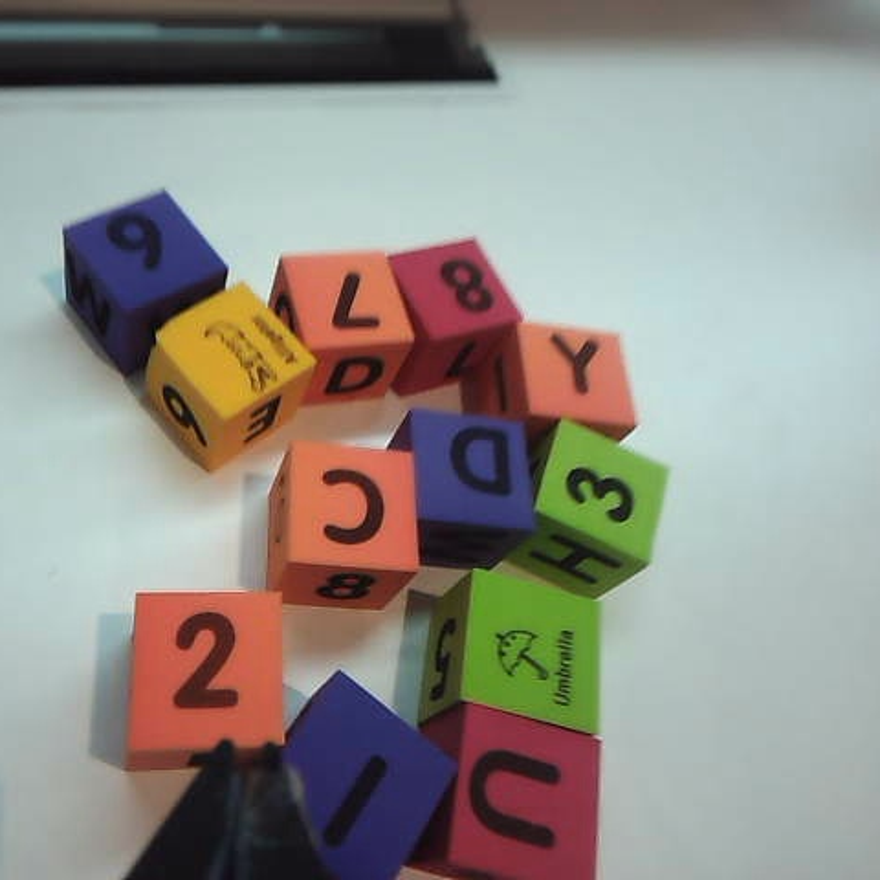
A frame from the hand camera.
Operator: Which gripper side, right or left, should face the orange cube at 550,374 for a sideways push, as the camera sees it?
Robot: Right.
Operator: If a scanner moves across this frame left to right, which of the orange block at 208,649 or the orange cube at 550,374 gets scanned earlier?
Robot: The orange block.
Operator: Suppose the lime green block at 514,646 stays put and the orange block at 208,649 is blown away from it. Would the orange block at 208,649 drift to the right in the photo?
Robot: No.
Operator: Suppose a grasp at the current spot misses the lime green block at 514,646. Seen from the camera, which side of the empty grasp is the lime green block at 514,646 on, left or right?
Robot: Right.
